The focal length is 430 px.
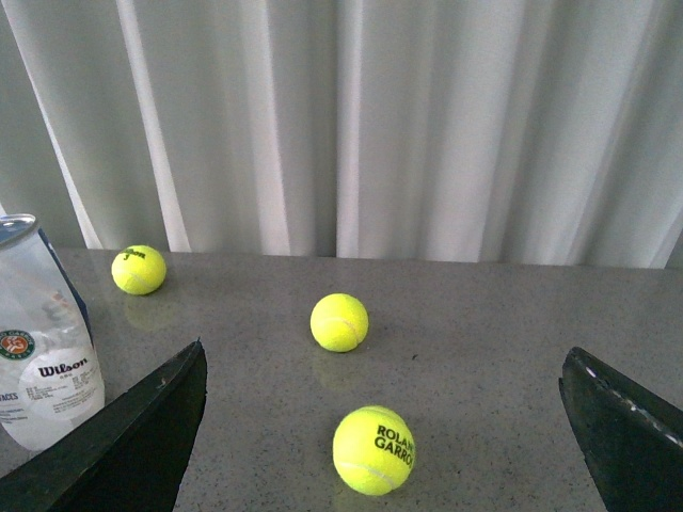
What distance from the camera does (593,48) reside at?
546mm

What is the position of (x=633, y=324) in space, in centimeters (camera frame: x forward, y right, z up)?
(56.4, 39.0, -8.5)

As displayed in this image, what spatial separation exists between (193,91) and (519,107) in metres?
0.462

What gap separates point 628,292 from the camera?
631 mm

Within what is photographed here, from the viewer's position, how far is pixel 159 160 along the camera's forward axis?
2.062 ft

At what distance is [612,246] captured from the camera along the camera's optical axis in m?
0.721

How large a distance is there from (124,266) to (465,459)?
0.487 metres

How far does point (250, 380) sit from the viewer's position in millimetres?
465

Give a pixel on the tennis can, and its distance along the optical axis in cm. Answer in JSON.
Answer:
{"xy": [43, 332], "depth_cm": 32.1}

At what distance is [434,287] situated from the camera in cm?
64.2

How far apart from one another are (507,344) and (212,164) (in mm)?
504

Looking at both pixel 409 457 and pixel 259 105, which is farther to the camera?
pixel 259 105

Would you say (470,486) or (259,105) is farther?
(259,105)

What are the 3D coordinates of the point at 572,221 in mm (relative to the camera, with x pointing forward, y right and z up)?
(660, 361, 62)

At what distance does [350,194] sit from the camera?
65.1 cm

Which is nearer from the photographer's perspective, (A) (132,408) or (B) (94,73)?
(A) (132,408)

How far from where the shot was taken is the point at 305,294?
0.618m

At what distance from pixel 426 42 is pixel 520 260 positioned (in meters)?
0.395
